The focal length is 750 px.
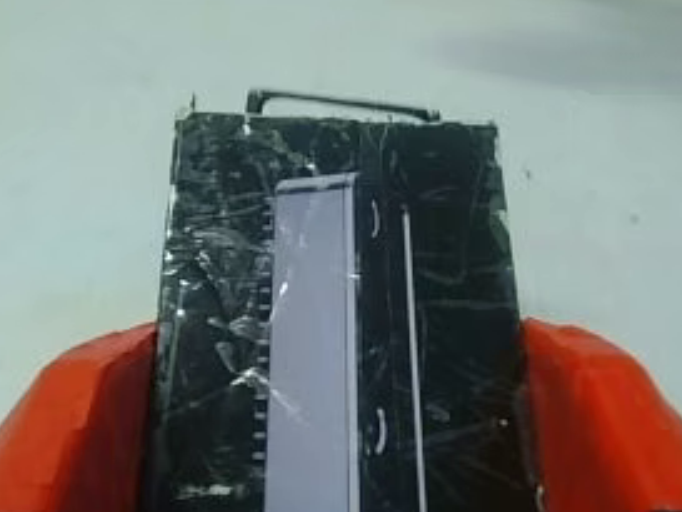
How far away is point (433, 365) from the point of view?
0.380 ft

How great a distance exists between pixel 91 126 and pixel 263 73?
0.182 ft

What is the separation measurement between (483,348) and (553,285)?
7.8 centimetres

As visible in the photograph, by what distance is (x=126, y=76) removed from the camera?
234 mm

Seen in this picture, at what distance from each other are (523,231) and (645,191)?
4.5 centimetres

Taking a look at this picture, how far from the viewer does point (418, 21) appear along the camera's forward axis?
278 mm

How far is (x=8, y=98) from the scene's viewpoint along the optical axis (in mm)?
219

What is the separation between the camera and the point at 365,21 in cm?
27.4

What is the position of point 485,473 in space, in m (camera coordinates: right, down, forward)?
(0.021, 0.031, 0.105)

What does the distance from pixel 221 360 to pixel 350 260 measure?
28mm

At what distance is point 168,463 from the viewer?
0.346ft

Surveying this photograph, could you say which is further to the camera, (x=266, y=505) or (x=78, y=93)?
(x=78, y=93)

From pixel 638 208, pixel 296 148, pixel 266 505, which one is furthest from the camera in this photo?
pixel 638 208

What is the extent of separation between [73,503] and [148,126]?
150 millimetres

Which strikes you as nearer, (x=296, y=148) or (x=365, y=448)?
(x=365, y=448)

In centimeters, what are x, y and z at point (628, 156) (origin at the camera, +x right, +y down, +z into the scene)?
(8.5, -2.9, 23.4)

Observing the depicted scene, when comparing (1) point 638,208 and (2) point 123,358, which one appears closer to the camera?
(2) point 123,358

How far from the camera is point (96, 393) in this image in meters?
0.097

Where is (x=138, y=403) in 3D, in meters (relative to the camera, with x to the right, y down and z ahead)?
(-0.030, 0.022, 0.111)

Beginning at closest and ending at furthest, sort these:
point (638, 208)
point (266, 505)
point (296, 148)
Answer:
1. point (266, 505)
2. point (296, 148)
3. point (638, 208)

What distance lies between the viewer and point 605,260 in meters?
0.198

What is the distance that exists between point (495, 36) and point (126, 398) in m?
0.211

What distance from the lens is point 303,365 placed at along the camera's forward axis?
115 millimetres
